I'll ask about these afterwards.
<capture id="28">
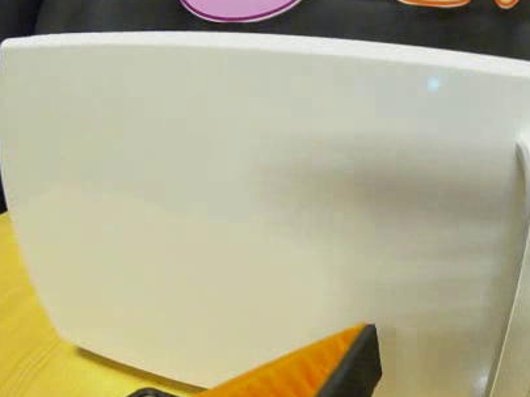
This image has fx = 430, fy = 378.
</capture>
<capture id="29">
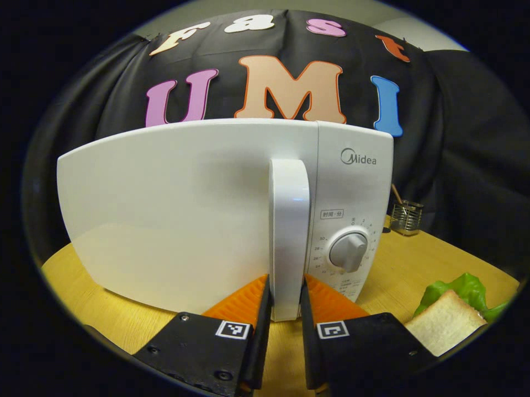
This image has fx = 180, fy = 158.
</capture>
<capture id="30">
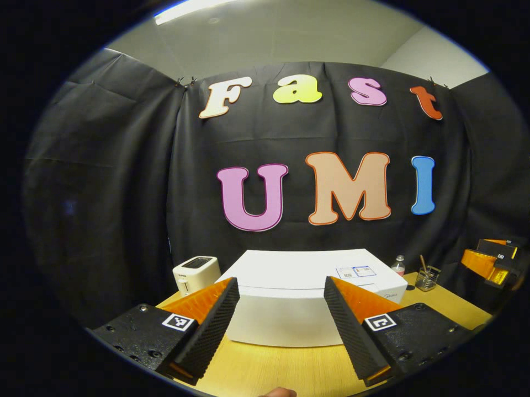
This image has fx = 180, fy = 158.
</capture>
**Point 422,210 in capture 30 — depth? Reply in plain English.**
That's 20.6 inches.

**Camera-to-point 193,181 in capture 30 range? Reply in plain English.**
It's 30.3 inches away.

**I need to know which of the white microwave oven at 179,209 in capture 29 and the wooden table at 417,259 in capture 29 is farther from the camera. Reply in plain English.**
That's the wooden table.

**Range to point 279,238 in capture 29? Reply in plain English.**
Somewhere near 3.7 inches.

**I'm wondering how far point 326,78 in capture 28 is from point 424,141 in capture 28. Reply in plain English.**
I'd say 1.9 inches.

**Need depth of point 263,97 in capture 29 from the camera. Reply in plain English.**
Roughly 17.1 inches from the viewpoint.

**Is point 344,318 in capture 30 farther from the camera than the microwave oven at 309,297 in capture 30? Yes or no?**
no

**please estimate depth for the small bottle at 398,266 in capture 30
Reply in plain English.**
18.2 inches from the camera.

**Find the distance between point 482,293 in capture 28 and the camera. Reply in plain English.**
6.7 inches or so.

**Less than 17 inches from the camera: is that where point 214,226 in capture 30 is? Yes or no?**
no

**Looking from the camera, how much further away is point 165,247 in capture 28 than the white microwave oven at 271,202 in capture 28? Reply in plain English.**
The gap is 1.1 inches.

